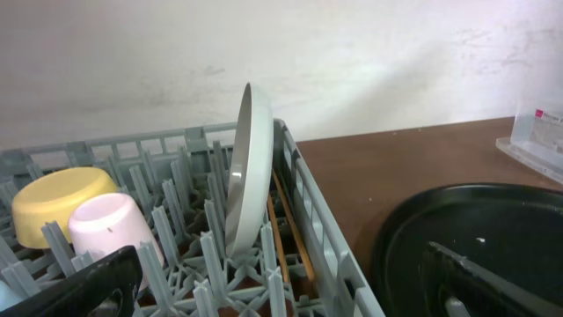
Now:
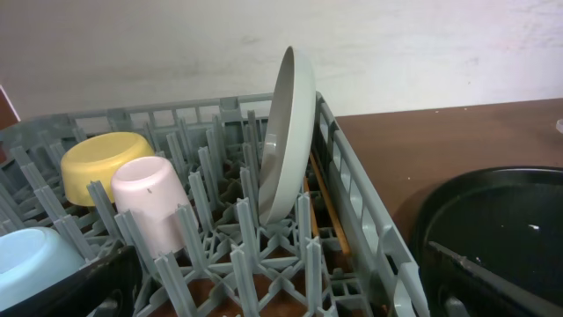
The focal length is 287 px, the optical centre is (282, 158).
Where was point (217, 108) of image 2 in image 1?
[183, 138]
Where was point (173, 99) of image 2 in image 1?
[138, 130]
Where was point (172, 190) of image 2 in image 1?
[135, 228]
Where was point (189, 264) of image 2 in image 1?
[154, 303]
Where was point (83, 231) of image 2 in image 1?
[35, 276]
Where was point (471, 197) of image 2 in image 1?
[426, 215]
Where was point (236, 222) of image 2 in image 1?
[202, 254]
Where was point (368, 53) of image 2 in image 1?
[327, 81]
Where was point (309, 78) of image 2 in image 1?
[265, 115]
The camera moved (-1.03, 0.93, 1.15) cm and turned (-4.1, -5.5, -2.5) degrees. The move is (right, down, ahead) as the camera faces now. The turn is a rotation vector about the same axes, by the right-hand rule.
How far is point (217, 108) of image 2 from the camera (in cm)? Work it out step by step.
Same point in image 1: (183, 138)
Lens distortion: small
Corrected for the turn = (183, 138) rotated by (4.1, 5.5, 2.5) degrees = (214, 114)
Shift in y = 114 - 108 = 6 px, too small to triangulate
Depth by eye: about 49.1 cm
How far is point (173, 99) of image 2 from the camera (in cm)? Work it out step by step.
Same point in image 1: (138, 130)
Lens distortion: small
Corrected for the turn = (138, 130) rotated by (4.1, 5.5, 2.5) degrees = (171, 105)
Shift in y = 105 - 99 = 6 px, too small to triangulate
Depth by eye: about 60.2 cm
